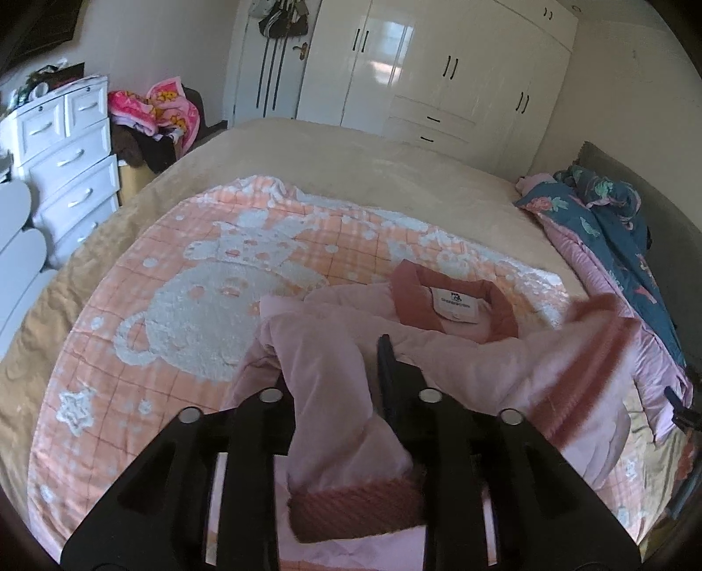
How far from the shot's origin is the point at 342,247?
1.587 ft

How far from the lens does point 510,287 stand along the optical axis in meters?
0.522

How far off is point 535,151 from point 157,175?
3.170 m

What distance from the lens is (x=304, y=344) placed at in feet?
0.343

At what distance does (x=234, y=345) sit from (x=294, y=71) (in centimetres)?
287.0

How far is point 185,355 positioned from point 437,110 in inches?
98.67

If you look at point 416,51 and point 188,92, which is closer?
point 188,92

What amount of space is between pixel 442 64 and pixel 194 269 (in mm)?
2448

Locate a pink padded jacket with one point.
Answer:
(478, 365)

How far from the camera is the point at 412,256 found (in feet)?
1.668

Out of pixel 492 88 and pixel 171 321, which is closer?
pixel 171 321

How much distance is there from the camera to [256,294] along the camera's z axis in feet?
1.184

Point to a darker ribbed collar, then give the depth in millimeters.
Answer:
[417, 306], 361 millimeters

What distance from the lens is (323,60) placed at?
170.2 centimetres

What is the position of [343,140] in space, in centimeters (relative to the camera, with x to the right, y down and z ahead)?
(-3.2, -61.5, 108.2)

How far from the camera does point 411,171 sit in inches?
37.67

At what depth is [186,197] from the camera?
1.608 ft

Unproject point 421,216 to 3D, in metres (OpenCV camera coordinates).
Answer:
(0.184, -0.165, 0.675)

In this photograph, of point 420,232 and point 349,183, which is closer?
point 420,232

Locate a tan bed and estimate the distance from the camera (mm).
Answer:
(351, 163), 861 mm

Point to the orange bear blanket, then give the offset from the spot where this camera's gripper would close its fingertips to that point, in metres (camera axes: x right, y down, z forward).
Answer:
[184, 316], offset (-0.212, 0.012, 0.168)
